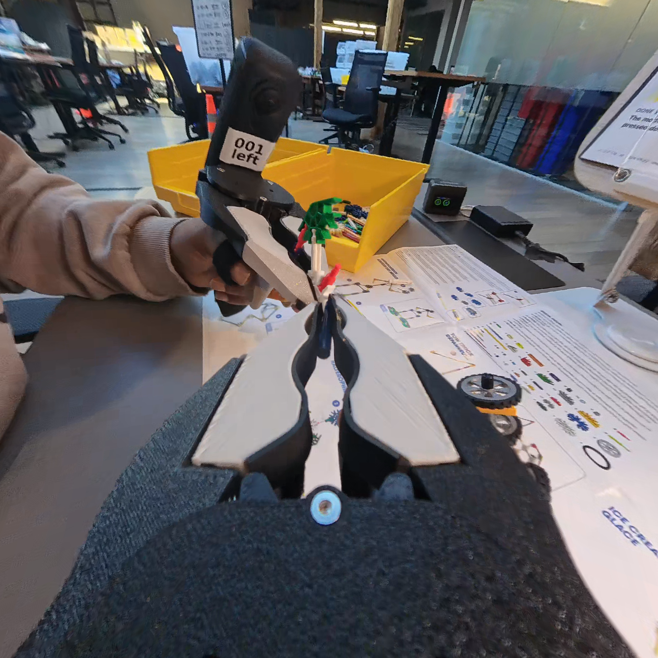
Calculate the distance from point <355, 332> to point <192, 130>. Give it in m. Answer in a sentence.

The distance from point <355, 332> to point <192, 130> is 3.397 m.

Check whether the distance from the camera to point <355, 332> exceeds 0.19 m. Return a boolean.

false

How much extra distance from the camera does point <413, 154> have compared with point <190, 37> in m? Answer in a sentence.

Depth-wise, point <413, 154> exceeds point <190, 37> by 2.027 m.

So is point <192, 130> further from the camera than 4 m, would you say? Return a boolean.

false

Can you tell if point <424, 650> is closer to the camera than point <437, 299>? Return a boolean.

true

At what distance from the camera does point <50, 222> appear in m? Answer in a sentence.

Relative to the camera, point <50, 222> sits at a depth of 0.281 m.

What distance separates point <424, 650> from point <50, 222> in m? Answer in a sentence.

Going straight from point <424, 650> to point <50, 222> covers 0.413 m.

Find the distance between point <437, 299> and point <190, 37>. Give it in m. Answer in a sentence.

The direct distance between point <437, 299> and point <190, 37> works out to 3.010 m.

